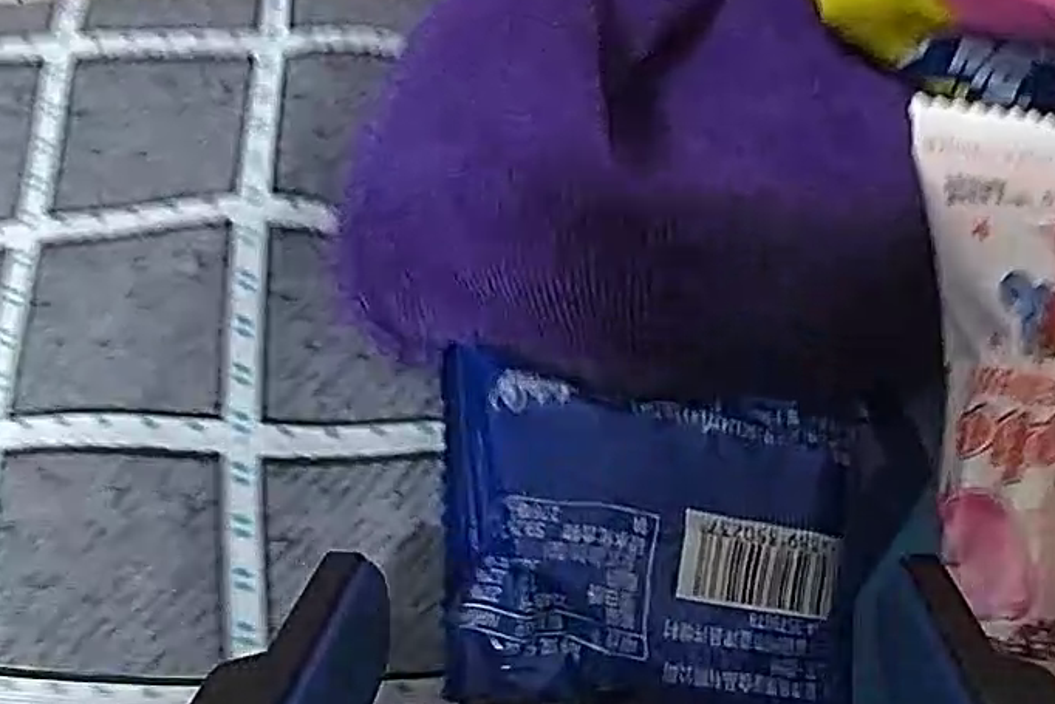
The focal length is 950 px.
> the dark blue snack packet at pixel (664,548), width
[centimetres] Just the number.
4.0
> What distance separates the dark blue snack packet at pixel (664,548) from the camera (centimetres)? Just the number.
12.3
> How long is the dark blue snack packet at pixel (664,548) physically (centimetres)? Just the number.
6.0
